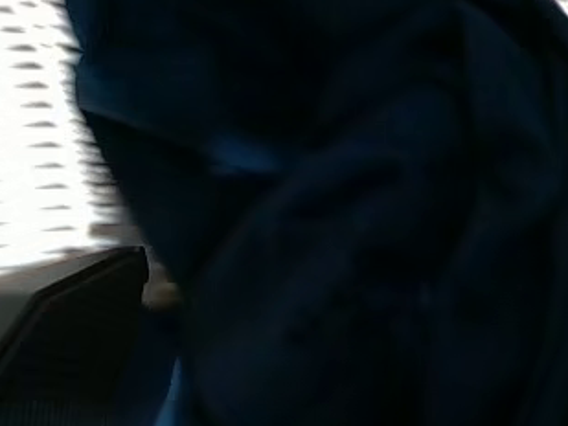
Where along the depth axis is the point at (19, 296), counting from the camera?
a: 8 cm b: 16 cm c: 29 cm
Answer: a
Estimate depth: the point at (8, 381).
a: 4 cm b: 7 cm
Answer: b
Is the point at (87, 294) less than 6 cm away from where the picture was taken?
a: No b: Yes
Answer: a
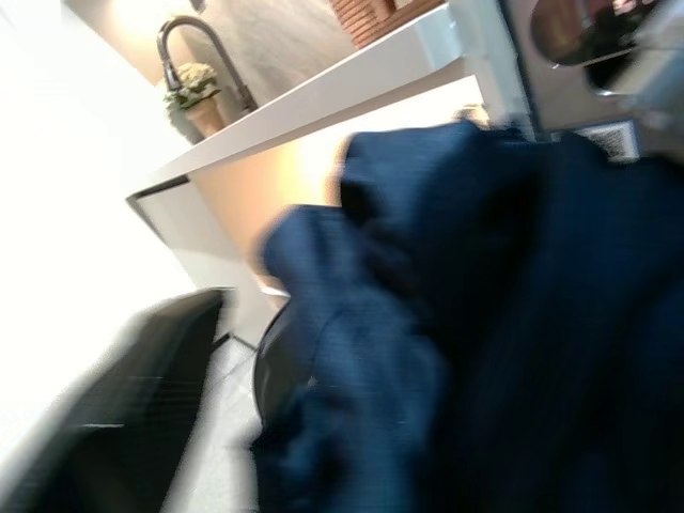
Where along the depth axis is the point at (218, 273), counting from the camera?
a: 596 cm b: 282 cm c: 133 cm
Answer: c
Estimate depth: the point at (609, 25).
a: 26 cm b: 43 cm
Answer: a
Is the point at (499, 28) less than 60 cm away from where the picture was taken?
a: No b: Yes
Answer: b
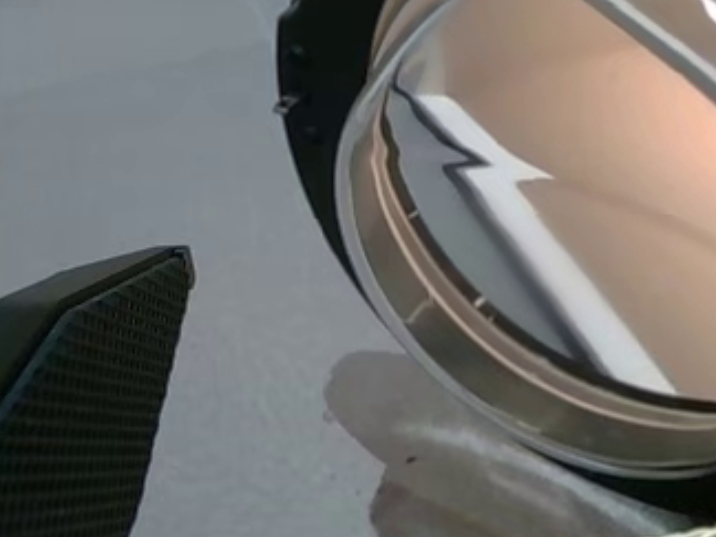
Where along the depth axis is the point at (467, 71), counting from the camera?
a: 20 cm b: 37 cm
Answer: b
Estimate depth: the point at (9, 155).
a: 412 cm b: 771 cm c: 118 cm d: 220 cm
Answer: c
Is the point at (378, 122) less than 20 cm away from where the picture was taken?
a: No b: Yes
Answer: a
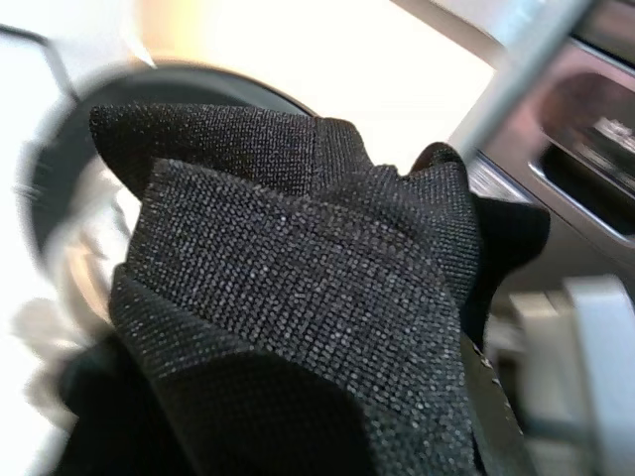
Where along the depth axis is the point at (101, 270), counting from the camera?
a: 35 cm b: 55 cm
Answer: a
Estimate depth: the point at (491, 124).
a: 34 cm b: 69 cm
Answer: a
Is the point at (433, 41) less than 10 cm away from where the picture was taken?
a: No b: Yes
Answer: a
